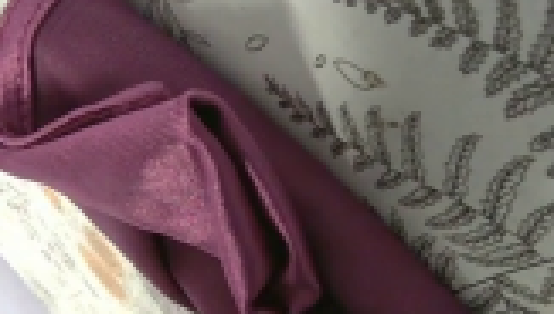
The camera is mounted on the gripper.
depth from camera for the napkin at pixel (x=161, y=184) 12.6 centimeters
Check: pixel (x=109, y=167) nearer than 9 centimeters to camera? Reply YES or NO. NO
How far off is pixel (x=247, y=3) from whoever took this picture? 11.2 centimeters
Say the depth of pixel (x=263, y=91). 12.4 centimeters
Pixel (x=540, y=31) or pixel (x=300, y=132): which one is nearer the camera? pixel (x=540, y=31)
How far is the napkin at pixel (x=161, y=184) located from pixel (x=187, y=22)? 3.1 centimeters
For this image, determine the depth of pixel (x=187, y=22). 12.9 centimeters
